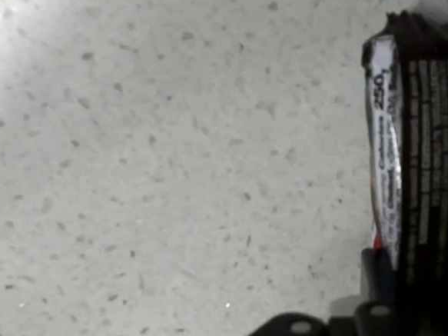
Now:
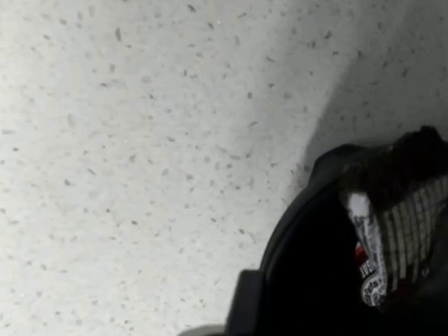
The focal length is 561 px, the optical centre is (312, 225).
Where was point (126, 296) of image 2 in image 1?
out of view
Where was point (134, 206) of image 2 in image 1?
out of view
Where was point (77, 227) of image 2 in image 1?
out of view
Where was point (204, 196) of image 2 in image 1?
out of view
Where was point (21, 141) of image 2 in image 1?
out of view
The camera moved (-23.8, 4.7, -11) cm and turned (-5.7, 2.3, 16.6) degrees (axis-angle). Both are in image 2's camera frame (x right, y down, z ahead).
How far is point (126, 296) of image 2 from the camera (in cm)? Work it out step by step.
Same point in image 1: out of view, so can't triangulate
Depth: about 25.8 cm
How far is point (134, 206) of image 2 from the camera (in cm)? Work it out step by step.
Same point in image 1: out of view, so can't triangulate
Depth: about 24.0 cm
